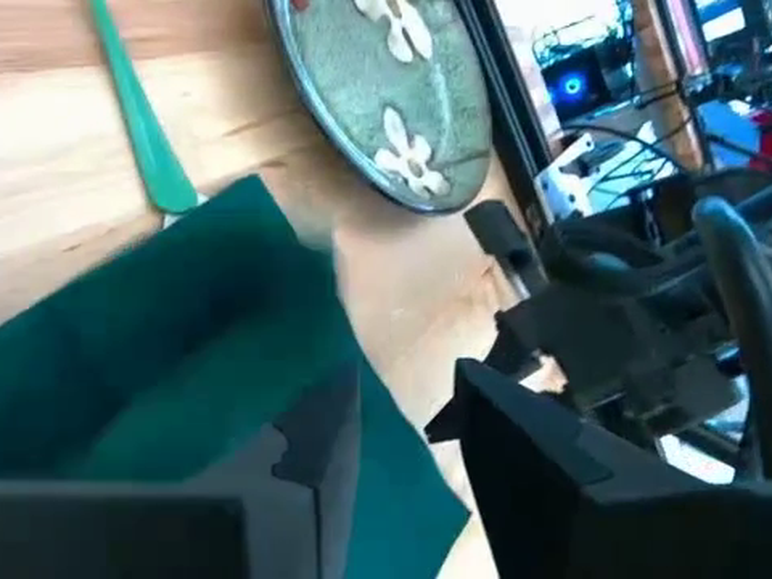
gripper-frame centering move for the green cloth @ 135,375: 9.9 cm to the left, 4.1 cm down
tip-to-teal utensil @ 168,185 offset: 9.7 cm to the left, 2.3 cm up, 13.0 cm forward
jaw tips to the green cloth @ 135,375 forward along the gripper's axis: 8.0 cm
